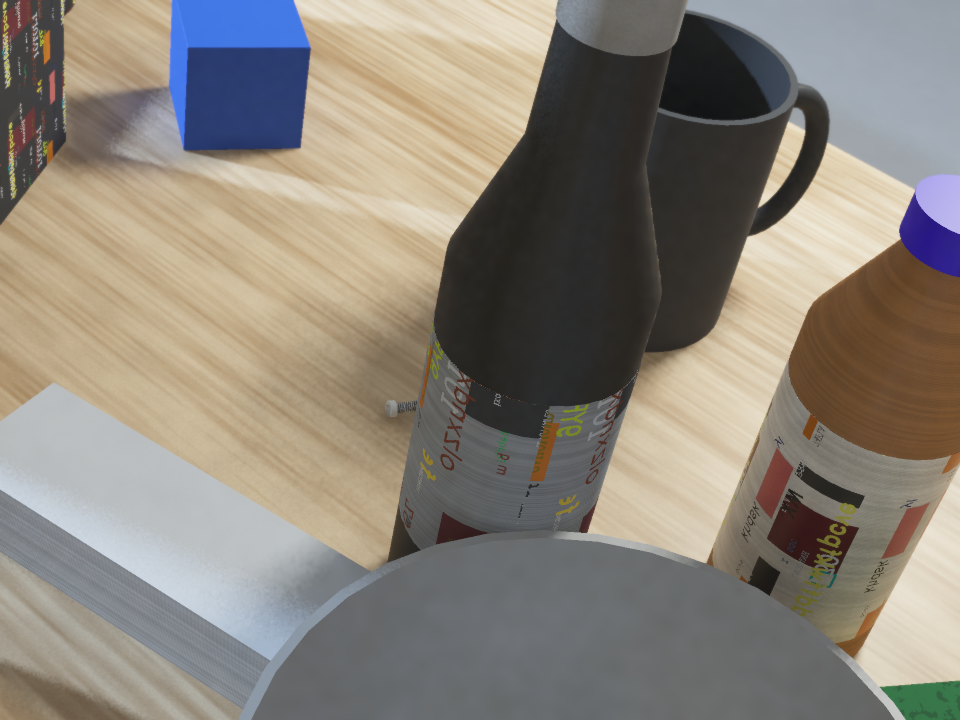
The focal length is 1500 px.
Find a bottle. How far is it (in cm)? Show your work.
Position in the image: (546, 295)
Endpoints: (444, 263), (658, 304)
Size in pixels = √((658 − 444)² + (304 − 263)²) = 218 px
Real size ≈ 5.8 cm
Depth = focal length × real size / size in pixels = 1500 × 5.8 / 218 = 39.9 cm
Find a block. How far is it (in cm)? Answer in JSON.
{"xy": [238, 73], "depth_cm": 63.9}
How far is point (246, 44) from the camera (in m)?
0.633
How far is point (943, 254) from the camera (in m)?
0.403
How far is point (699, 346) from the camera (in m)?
0.616
